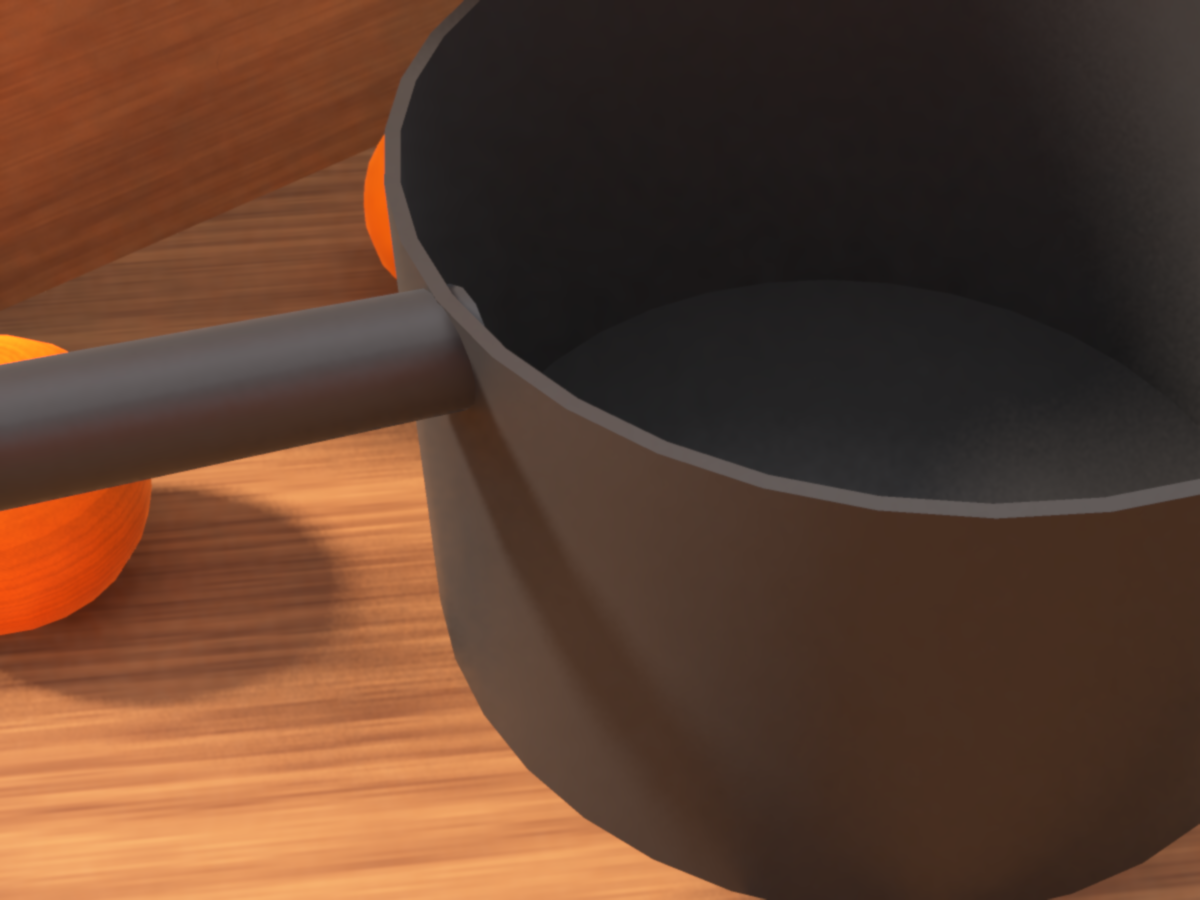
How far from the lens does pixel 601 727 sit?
0.342m

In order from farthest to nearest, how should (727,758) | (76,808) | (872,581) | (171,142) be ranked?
(171,142) > (76,808) > (727,758) > (872,581)

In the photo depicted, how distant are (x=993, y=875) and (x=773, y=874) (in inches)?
1.62

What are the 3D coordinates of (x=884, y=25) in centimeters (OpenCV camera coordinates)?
(6.8, -10.1, 43.5)

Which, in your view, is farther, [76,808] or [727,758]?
[76,808]

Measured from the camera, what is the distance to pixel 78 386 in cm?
27.6

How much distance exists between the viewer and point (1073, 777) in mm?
324

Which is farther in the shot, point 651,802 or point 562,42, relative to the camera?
point 562,42

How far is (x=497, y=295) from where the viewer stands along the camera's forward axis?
1.399 feet

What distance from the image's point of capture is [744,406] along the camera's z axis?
1.480ft

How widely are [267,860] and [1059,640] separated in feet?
0.538

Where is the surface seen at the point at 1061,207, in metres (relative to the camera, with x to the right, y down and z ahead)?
(0.114, -0.060, 0.450)

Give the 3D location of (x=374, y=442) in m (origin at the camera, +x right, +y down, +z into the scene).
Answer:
(-0.055, -0.002, 0.448)

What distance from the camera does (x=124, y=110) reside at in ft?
1.557

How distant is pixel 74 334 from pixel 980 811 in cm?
27.2

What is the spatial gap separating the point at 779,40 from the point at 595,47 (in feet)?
0.162

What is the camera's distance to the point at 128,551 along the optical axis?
39.4cm

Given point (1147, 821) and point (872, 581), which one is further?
point (1147, 821)

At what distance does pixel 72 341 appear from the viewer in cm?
47.5

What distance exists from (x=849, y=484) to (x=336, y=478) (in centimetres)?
12.3

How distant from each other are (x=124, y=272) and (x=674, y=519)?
0.257 m

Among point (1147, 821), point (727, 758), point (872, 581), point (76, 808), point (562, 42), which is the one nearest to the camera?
point (872, 581)

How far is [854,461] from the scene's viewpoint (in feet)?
1.434
